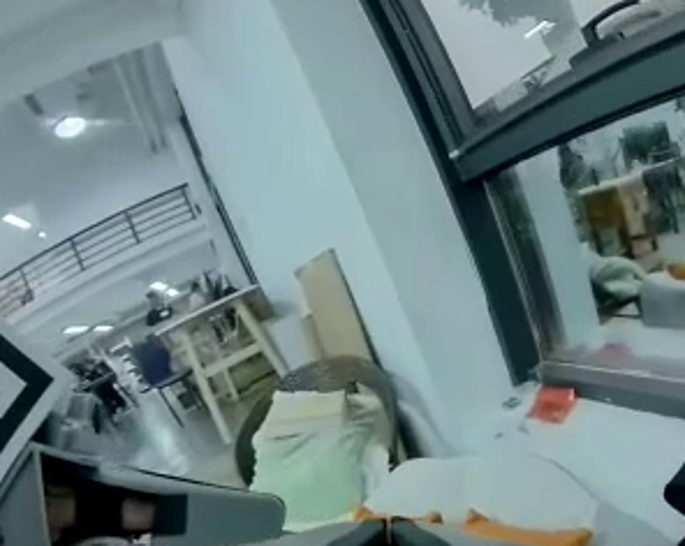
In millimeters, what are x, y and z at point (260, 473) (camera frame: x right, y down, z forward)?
(-244, 545, 867)

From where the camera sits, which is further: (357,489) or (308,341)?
(308,341)

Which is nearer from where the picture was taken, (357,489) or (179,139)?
(357,489)

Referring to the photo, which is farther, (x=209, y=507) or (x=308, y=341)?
(x=308, y=341)

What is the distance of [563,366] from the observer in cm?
82.3

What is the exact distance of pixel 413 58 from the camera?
0.865 meters

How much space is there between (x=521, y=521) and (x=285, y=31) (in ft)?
3.805

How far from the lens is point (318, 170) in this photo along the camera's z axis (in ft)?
3.203

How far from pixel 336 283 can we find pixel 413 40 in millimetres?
776

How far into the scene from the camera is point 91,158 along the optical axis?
5.953 metres

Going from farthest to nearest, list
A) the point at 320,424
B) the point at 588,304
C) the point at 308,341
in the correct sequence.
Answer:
the point at 308,341 → the point at 588,304 → the point at 320,424

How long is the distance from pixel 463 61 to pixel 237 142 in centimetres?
130.1

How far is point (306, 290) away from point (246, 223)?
3.436 feet

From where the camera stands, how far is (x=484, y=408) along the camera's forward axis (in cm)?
87.5

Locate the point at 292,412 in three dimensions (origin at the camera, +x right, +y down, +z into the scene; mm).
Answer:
(-155, 409, 979)

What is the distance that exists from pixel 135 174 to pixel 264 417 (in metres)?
6.671

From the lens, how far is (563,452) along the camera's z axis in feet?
1.955

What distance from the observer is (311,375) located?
1.144 metres

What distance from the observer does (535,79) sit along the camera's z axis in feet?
2.075

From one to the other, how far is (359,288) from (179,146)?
6201 millimetres

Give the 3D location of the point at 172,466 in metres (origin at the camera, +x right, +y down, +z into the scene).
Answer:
(-1.168, 1.219, 2.000)

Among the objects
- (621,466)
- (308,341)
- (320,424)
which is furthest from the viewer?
(308,341)

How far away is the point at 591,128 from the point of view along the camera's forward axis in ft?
1.835
